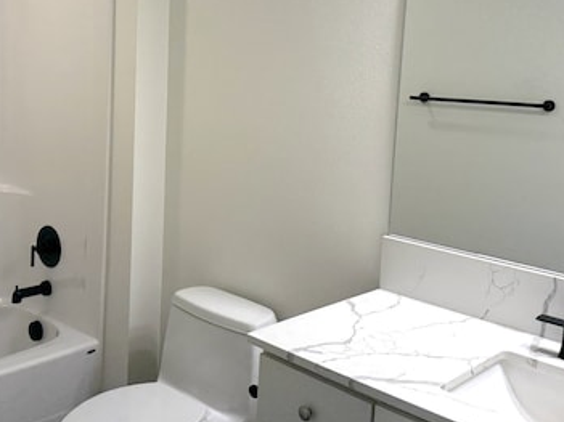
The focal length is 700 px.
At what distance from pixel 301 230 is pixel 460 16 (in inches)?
32.0

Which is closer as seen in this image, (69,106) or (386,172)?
(386,172)

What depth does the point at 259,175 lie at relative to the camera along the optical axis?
2.36m

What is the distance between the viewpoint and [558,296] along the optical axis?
1764mm

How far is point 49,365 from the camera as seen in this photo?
8.43 ft

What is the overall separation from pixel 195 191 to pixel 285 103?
1.76ft

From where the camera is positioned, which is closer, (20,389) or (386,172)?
(386,172)

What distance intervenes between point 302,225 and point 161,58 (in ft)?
2.77

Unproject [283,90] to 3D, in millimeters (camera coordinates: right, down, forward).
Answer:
(4, -390, 2241)

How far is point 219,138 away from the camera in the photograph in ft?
8.05

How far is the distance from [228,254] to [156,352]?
595 mm

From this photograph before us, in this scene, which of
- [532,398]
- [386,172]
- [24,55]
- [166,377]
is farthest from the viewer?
[24,55]

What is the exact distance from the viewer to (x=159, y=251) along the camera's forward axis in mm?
2718

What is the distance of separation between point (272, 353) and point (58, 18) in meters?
1.77

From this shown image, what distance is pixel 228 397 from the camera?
2261mm

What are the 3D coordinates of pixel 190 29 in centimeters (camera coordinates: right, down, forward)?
(-33, -66, 247)

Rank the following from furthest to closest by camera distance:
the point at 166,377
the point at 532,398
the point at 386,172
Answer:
the point at 166,377, the point at 386,172, the point at 532,398

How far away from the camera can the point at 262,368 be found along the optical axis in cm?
165

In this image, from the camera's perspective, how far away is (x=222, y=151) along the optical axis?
96.4 inches

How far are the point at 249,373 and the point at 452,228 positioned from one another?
76 centimetres

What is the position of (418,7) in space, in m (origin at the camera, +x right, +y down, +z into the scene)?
(0.37, -0.56, 1.91)

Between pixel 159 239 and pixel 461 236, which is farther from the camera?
pixel 159 239

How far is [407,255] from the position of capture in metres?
2.01
